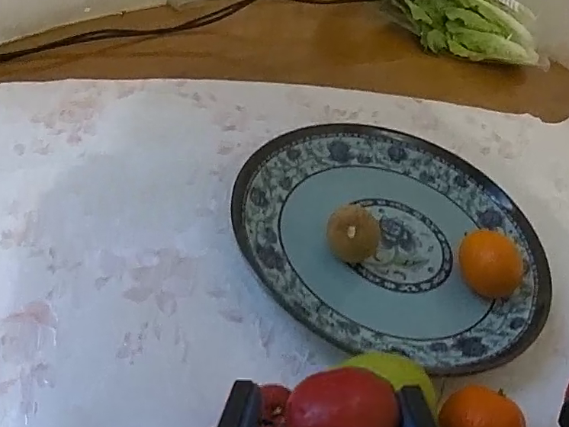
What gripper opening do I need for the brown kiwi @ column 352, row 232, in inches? 1.0 in
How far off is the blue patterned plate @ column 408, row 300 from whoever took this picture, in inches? 8.9 in
